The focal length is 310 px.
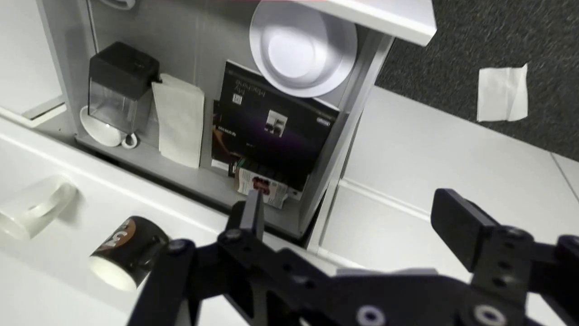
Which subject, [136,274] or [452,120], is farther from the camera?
[452,120]

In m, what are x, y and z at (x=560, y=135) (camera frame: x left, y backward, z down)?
(-0.927, -1.076, -0.096)

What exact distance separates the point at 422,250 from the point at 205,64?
1.694 feet

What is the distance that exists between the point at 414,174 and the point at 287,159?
34.2cm

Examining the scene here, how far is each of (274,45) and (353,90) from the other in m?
0.13

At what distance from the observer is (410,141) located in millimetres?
875

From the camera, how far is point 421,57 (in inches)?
42.15

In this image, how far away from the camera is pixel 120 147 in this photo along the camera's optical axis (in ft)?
2.25

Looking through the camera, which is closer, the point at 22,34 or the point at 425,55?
the point at 22,34

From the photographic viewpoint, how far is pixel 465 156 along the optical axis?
904 mm

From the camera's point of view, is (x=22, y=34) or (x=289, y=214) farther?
(x=22, y=34)

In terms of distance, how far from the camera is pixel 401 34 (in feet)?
0.99

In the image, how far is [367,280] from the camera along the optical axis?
0.09m

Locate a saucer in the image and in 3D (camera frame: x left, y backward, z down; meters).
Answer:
[296, 50], at (-0.010, -0.424, -0.154)

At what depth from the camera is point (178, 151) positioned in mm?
670

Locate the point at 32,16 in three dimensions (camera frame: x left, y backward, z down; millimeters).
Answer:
(717, -857, -410)

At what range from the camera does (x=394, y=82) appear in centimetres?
114.5

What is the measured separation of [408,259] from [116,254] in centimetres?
48.3

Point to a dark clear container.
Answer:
(119, 86)

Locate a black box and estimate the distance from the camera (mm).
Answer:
(271, 126), 568 mm
